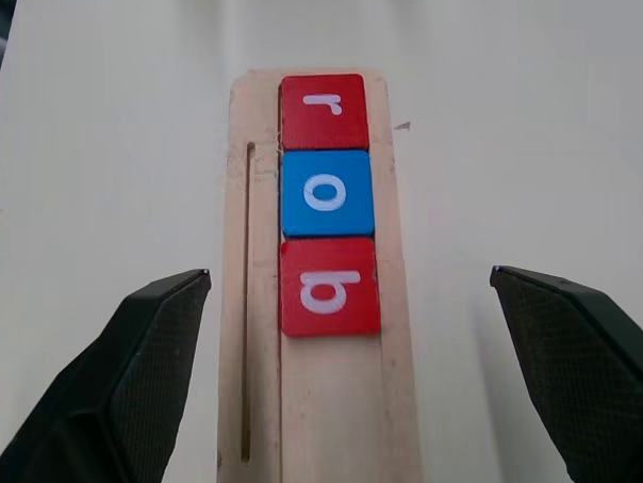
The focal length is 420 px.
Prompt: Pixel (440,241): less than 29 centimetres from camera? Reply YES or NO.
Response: YES.

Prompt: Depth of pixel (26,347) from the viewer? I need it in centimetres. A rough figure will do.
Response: Roughly 14 centimetres.

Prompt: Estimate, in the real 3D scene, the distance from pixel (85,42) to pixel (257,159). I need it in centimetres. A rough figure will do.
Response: Roughly 9 centimetres.

